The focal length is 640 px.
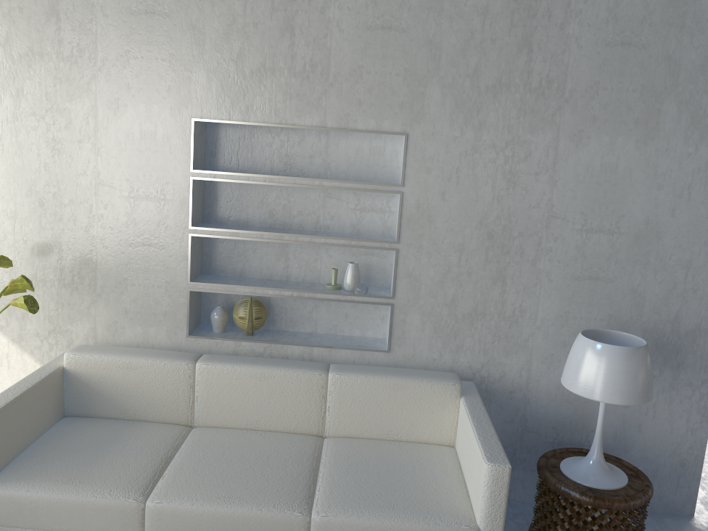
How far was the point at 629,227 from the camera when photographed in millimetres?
2811

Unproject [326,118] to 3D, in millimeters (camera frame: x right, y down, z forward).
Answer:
(-120, -632, 2766)

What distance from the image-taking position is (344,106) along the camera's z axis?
276cm

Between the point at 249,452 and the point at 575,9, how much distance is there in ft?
7.35

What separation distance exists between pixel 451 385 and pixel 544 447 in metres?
0.65

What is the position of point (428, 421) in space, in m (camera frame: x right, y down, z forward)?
(0.32, 0.67, 2.74)

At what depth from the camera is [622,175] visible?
2.77 m

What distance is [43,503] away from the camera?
2.19 m

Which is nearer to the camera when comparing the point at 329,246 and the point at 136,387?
the point at 136,387

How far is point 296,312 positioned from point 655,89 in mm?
1880

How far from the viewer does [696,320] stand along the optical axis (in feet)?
9.44

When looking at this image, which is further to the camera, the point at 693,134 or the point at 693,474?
the point at 693,474

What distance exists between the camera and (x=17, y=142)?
2.82 meters

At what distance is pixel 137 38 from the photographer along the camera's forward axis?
273cm

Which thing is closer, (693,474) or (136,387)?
(136,387)

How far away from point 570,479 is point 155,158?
220 cm

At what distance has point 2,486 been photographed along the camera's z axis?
2211mm

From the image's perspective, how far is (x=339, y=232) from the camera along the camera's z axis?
10.1 ft

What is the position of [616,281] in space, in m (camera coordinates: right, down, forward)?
(1.17, 0.07, 2.86)

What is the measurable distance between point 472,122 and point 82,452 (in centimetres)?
206

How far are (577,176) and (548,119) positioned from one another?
0.28 metres

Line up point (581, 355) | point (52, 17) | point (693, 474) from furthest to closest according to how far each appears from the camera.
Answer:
point (693, 474)
point (52, 17)
point (581, 355)

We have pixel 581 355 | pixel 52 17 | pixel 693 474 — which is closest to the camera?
pixel 581 355
